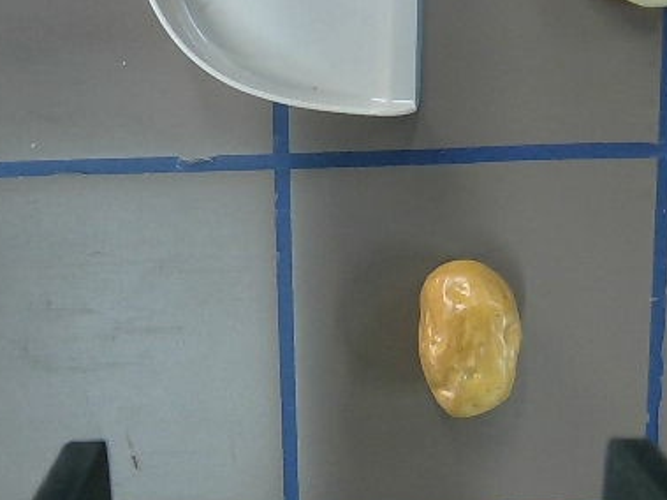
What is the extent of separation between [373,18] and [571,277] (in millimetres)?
204

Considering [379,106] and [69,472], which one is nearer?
[69,472]

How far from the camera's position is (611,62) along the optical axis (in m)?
0.523

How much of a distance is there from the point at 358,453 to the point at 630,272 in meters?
0.209

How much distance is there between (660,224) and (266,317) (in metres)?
0.257

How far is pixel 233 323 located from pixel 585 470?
0.247m

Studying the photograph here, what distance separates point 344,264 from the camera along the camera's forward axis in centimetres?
51.8

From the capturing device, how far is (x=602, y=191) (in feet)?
1.726

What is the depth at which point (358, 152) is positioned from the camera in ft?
1.690

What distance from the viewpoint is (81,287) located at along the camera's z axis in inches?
20.02

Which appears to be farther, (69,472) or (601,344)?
(601,344)

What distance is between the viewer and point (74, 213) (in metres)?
0.507

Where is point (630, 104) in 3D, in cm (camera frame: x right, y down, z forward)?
(18.7, -9.1, 52.5)

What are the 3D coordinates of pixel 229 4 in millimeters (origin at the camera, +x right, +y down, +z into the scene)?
(-62, -147, 488)

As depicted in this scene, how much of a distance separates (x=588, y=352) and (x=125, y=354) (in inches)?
11.66

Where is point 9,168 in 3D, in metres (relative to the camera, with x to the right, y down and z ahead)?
(-0.203, -0.051, 0.502)

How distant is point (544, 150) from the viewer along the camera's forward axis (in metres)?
0.520

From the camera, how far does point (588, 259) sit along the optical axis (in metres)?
0.527

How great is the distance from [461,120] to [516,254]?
0.301 feet

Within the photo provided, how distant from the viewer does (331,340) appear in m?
0.520
